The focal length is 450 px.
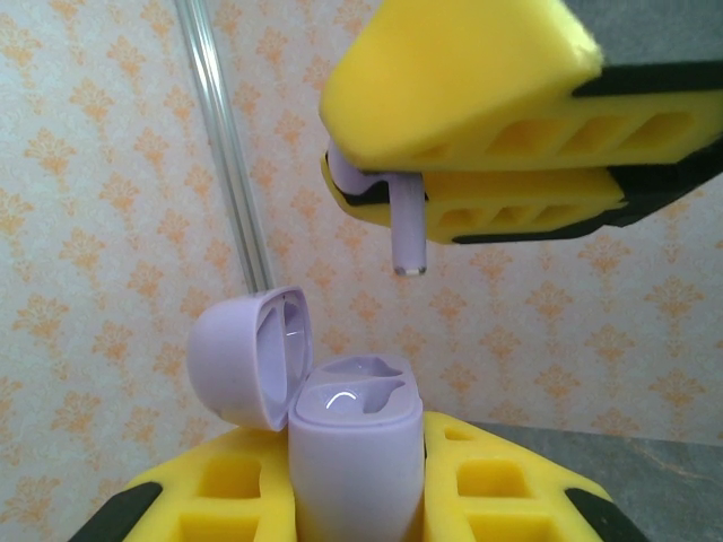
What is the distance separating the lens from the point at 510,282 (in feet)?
2.032

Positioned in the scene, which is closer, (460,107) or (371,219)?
(460,107)

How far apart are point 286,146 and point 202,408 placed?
439mm

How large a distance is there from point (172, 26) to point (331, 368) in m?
0.782

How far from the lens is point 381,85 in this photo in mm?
68

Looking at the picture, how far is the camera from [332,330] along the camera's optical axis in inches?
30.78

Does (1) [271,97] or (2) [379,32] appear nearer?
(2) [379,32]

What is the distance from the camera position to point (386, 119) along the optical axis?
0.221 ft

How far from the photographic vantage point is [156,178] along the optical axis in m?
0.651

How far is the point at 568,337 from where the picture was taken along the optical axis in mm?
603

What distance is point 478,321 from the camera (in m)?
0.656

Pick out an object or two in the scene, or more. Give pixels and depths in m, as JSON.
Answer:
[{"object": "lilac earbud", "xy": [407, 232], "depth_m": 0.078}, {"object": "lilac charging case", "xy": [356, 446], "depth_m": 0.056}]

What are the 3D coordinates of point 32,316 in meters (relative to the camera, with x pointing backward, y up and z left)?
(-0.499, -0.051, 0.367)

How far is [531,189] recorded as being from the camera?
90mm

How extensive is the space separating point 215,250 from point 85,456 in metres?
0.346

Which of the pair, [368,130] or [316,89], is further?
[316,89]

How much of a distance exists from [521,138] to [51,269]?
23.26 inches

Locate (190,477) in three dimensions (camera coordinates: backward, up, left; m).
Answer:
(-0.062, -0.029, 0.023)
